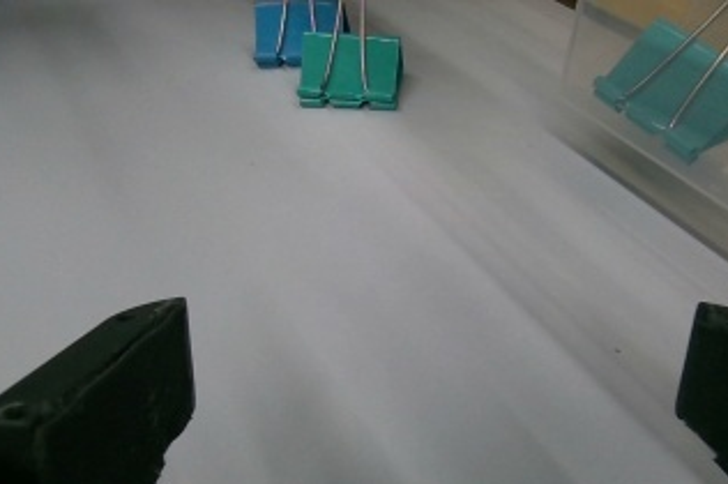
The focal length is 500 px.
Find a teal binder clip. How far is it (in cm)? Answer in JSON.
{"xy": [353, 70], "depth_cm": 20.5}
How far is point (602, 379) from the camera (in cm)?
13.4
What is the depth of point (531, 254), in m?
0.161
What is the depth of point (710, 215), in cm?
16.7
